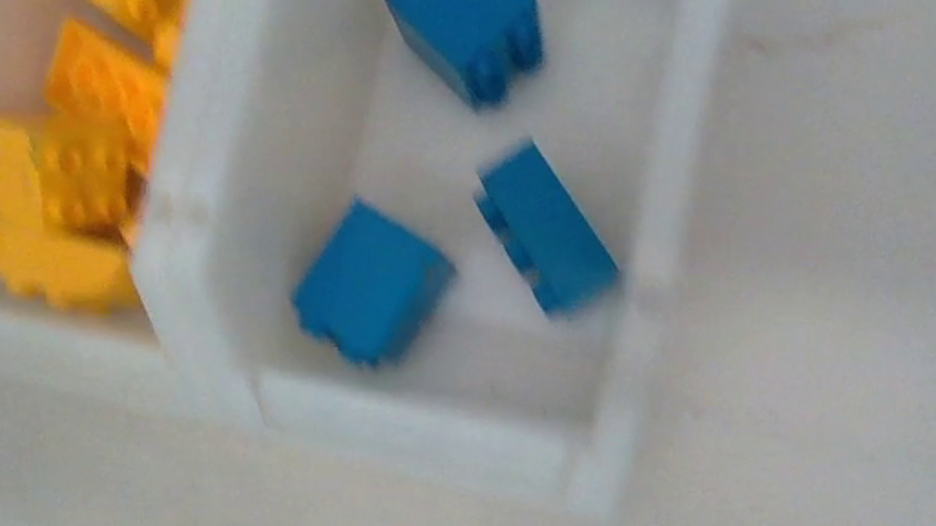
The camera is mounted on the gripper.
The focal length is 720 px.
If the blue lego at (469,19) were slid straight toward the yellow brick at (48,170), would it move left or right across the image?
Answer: left
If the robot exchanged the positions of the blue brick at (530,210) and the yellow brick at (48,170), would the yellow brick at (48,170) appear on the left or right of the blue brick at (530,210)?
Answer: right
